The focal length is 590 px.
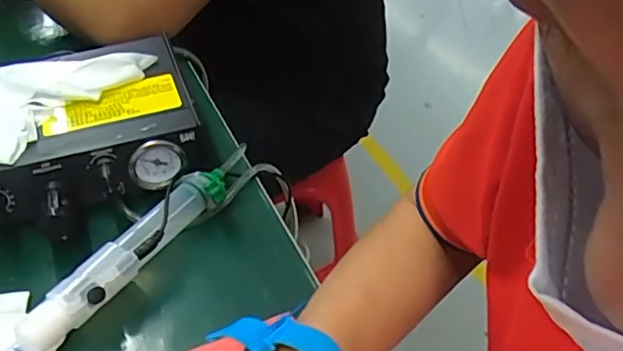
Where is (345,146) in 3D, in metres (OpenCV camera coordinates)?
(0.055, -0.048, 0.989)

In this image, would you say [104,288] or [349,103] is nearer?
[104,288]

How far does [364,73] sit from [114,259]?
62.7cm

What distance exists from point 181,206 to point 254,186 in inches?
2.78

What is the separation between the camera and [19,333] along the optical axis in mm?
340

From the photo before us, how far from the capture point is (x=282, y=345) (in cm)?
29.6

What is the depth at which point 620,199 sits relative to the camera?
0.09m

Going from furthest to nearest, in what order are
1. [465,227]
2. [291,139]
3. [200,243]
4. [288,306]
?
[291,139] → [200,243] → [288,306] → [465,227]

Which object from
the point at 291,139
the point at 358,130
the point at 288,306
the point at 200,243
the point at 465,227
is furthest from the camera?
the point at 358,130

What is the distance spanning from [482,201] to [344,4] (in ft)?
1.75

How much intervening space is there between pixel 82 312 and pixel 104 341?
0.159 ft

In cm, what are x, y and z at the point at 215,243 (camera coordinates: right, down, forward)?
(-7.1, 5.1, 43.5)

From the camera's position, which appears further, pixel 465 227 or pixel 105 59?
pixel 105 59

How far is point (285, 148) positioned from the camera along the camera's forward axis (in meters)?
0.88

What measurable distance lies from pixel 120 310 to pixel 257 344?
139 mm

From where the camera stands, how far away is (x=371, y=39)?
905 mm

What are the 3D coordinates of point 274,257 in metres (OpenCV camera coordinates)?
(-0.026, 0.058, 0.420)

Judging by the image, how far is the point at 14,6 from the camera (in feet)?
2.31

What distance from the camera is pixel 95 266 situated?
0.37 metres

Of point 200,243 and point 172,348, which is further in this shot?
point 200,243

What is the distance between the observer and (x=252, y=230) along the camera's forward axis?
44.4cm

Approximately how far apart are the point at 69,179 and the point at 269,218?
15.1 cm

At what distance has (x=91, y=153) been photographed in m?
0.42
